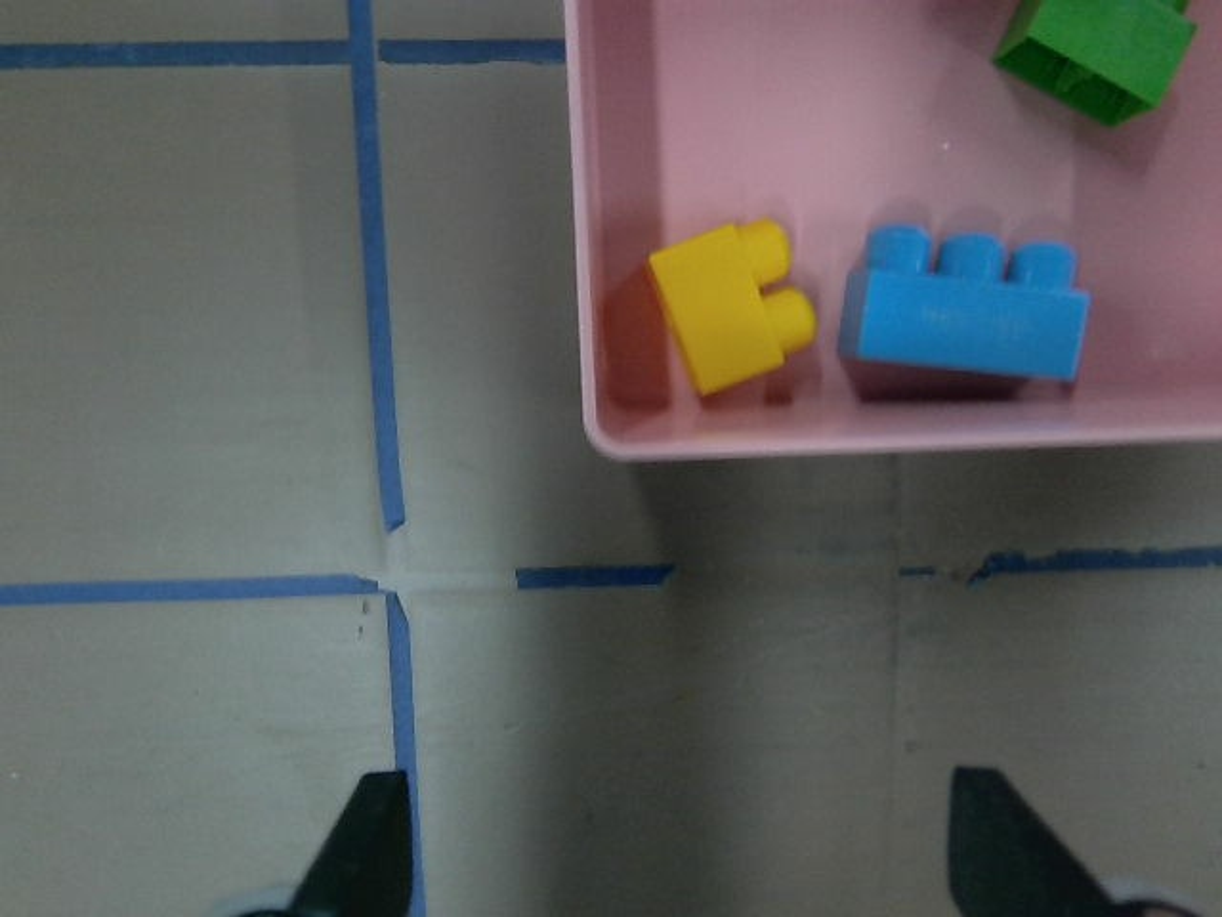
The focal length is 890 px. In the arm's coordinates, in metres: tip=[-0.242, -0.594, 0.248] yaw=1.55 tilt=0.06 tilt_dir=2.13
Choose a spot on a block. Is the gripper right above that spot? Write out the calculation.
Block: pixel (978, 316)
Spot straight below the gripper: (619, 541)
Gap right in the image: about 0.151 m
Gap up in the image: about 0.098 m
Image right, in the arm's axes = (cos(yaw), sin(yaw)) = (cos(1.55), sin(1.55)) = (0.021, 1.000)
Image up, in the arm's axes = (-sin(yaw), cos(yaw)) = (-1.000, 0.021)
Move = gap right * image right + gap up * image up = 0.151 * (0.021, 1.000) + 0.098 * (-1.000, 0.021) = (-0.095, 0.153) m
Goal = tip + move = (-0.242, -0.594) + (-0.095, 0.153) = (-0.337, -0.441) m
Distance to move = sqrt((-0.095)^2 + 0.153^2) = 0.180 m
Lined up (within 0.02 m)? 0.180 >= 0.02, so no
